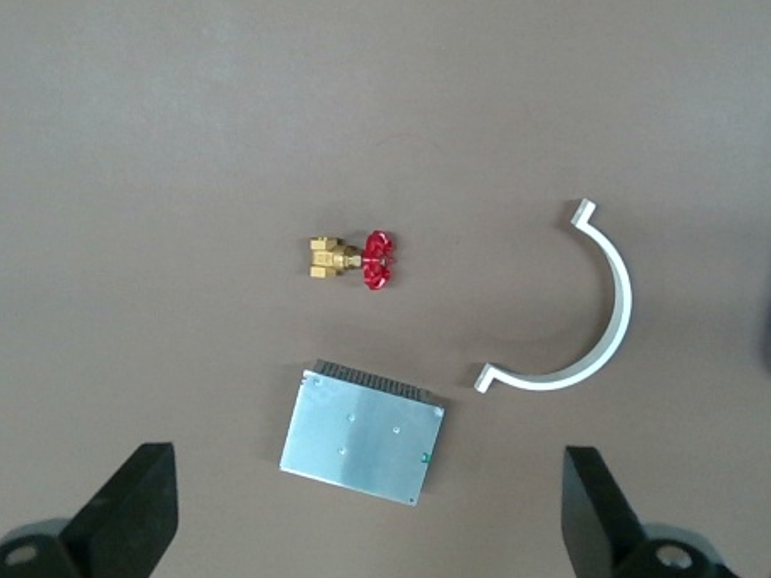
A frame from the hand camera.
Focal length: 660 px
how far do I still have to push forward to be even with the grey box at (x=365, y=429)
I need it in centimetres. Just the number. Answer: 41.5
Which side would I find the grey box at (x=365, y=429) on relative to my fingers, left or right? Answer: left
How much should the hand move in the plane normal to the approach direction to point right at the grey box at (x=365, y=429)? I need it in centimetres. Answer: 3.1 left / 15.1 down
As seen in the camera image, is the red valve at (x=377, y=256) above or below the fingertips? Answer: above
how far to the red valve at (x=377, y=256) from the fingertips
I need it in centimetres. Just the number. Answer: 40.5
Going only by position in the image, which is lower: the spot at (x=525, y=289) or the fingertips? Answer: the fingertips
